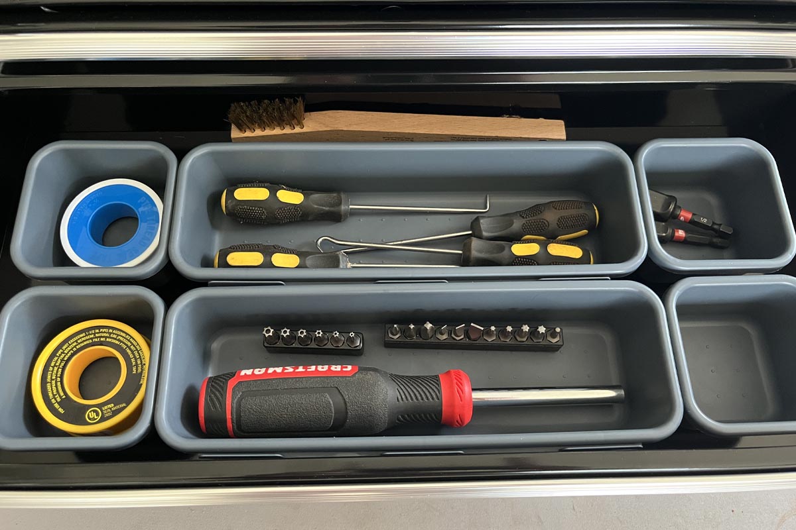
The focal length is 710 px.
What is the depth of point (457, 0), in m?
0.306
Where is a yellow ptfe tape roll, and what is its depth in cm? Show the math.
Location: (73, 366)
Opposite edges: (44, 419), (138, 334)
Span in the image = √((138 − 44)² + (419 − 334)²) = 127 px
Physical span ≈ 5.8 cm
Depth = focal length × physical span ÷ span in the image = 710 × 5.8 ÷ 127 = 32.4 cm
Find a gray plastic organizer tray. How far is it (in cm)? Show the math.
Location: (585, 359)
Opposite edges: (163, 355), (672, 363)
Span in the image = √((672 − 163)² + (363 − 355)²) = 509 px
Physical span ≈ 24.4 cm
Depth = focal length × physical span ÷ span in the image = 710 × 24.4 ÷ 509 = 34.0 cm
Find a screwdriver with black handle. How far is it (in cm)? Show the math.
Location: (358, 399)
Opposite edges: (199, 403), (622, 393)
Span in the image = √((622 − 199)² + (403 − 393)²) = 423 px
Physical span ≈ 18.7 cm
Depth = focal length × physical span ÷ span in the image = 710 × 18.7 ÷ 423 = 31.4 cm
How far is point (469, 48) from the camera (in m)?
0.315
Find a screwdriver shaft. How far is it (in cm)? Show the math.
Location: (549, 395)
Opposite edges: (473, 399), (624, 394)
Span in the image = √((624 − 473)² + (399 − 394)²) = 151 px
Physical span ≈ 7.1 cm
Depth = focal length × physical span ÷ span in the image = 710 × 7.1 ÷ 151 = 33.4 cm
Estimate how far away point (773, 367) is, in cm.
35.7
